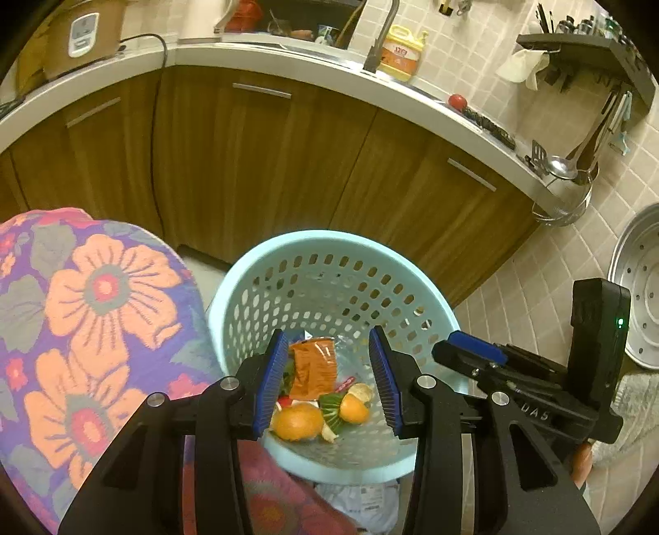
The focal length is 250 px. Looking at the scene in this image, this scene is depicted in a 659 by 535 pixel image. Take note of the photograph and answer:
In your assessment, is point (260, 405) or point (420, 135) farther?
point (420, 135)

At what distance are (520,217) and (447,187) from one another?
0.734ft

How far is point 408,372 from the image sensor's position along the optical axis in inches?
3.42

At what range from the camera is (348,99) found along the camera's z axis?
0.421m

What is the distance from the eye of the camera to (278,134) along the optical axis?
1.661 feet

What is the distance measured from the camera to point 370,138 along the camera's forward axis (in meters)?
0.475

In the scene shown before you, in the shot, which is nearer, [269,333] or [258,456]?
[258,456]

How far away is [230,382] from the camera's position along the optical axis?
0.076 m

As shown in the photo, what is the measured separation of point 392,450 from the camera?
193 mm

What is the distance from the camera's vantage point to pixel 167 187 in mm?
631

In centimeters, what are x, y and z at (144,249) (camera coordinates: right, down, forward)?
(-13.9, -1.7, 15.3)

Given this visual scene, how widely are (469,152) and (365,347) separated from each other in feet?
1.443

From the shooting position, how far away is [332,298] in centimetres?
37.2

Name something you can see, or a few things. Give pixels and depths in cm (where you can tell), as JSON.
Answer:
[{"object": "countertop", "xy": [288, 61], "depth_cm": 36.6}, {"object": "metal steamer tray", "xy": [642, 288]}, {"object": "orange snack wrapper", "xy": [314, 366], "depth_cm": 36.2}, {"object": "flowered cushion", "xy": [95, 312]}, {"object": "light blue perforated basket", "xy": [329, 246], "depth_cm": 30.4}]

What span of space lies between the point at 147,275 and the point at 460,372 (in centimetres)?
22.5

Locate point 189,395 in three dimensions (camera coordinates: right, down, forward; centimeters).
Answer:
(-7.4, 6.5, 10.7)

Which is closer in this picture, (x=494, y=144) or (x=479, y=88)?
(x=494, y=144)

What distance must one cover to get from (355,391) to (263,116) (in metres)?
0.576
